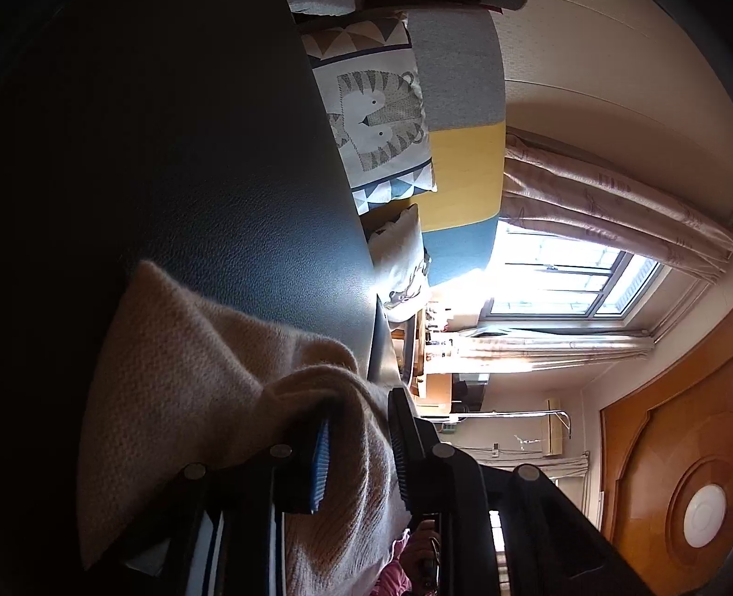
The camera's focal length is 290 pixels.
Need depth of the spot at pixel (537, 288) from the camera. I'd say 173.6cm.
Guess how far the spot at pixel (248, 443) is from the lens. Roughly 8.7cm from the viewpoint.
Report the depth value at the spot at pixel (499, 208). 95.3cm or so.
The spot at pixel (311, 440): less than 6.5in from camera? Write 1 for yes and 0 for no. 1
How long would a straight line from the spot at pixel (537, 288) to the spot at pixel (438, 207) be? Approximately 130.4cm.
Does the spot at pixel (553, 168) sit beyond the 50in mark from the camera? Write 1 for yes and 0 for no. 0
